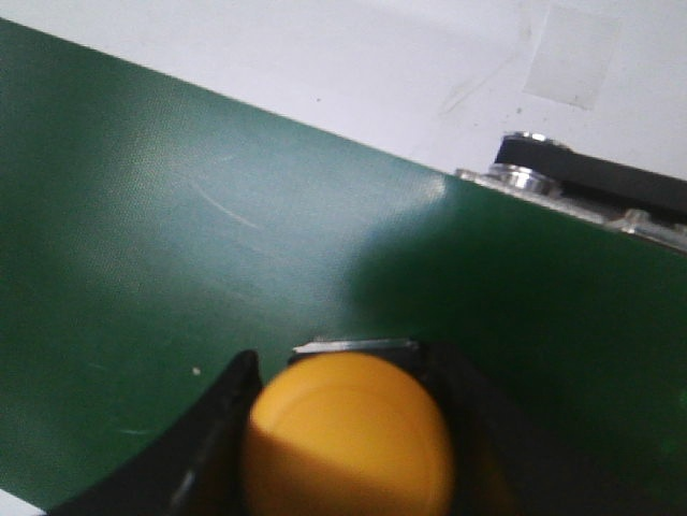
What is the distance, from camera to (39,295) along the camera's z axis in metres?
0.178

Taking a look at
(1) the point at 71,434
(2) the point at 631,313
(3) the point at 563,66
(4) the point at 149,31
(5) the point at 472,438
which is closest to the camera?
(5) the point at 472,438

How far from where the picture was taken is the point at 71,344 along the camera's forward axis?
17.5cm

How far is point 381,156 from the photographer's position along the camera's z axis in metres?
0.164

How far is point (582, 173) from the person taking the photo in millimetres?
171

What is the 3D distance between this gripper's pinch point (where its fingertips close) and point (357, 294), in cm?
5.0

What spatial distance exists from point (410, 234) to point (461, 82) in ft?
0.344

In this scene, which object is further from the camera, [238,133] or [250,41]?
[250,41]

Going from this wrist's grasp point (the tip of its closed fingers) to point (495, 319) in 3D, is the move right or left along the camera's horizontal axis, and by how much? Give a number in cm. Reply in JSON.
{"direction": "right", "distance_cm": 4.3}

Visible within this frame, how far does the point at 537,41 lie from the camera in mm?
233

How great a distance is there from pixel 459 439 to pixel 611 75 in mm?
201

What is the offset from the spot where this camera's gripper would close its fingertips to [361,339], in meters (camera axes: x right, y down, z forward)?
(0.004, -0.003, 0.047)

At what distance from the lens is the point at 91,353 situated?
174mm

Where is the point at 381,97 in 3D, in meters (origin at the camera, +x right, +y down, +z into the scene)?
(0.019, -0.067, 0.239)

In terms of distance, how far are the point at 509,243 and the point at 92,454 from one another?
5.81 inches

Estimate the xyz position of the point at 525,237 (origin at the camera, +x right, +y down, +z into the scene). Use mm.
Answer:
(55, -3, 158)

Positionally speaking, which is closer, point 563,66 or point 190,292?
point 190,292

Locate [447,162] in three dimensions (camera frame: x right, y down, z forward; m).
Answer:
(0.047, -0.036, 0.233)

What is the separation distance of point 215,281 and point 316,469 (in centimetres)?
9.7

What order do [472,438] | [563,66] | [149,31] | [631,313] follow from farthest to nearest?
[149,31] → [563,66] → [631,313] → [472,438]

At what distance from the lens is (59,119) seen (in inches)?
7.09

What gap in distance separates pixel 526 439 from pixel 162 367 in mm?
127

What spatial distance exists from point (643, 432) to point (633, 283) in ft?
0.139

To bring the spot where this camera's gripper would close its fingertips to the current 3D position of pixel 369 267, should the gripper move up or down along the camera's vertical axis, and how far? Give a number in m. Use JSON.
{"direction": "up", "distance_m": 0.025}

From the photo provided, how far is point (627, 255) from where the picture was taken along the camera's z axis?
154 mm

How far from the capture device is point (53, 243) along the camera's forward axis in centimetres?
17.8

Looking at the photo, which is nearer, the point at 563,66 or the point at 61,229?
the point at 61,229
